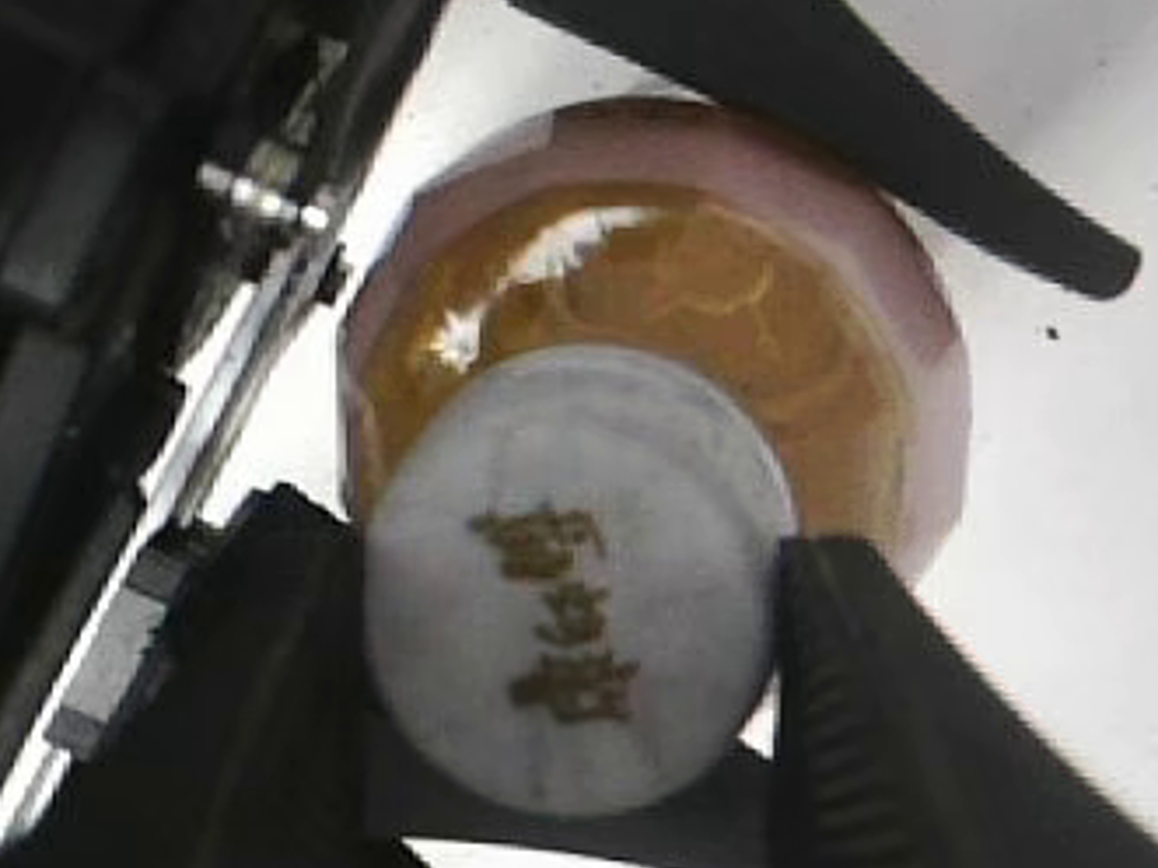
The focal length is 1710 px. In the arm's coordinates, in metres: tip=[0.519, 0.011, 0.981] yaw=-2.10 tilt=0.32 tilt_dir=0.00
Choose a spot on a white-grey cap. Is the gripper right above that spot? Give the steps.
White-grey cap: pixel (568, 600)
Spot straight below the gripper: (576, 669)
Error right in the picture ~ 0.002 m
Error up in the picture ~ 0.009 m
Picture right, in the arm's axes = (cos(yaw), sin(yaw)) = (cos(-2.10), sin(-2.10)) = (-0.505, -0.863)
Picture up, in the arm's axes = (-sin(yaw), cos(yaw)) = (0.863, -0.505)
Move = error right * picture right + error up * picture up = 0.002 * (-0.505, -0.863) + 0.009 * (0.863, -0.505) = (0.007, -0.006) m
New position = tip + move = (0.519, 0.011) + (0.007, -0.006) = (0.526, 0.005) m
Length of the move = sqrt(0.007**2 + (-0.006)**2) = 0.009 m
Lined up (within 0.02 m)? 0.009 < 0.02, so yes
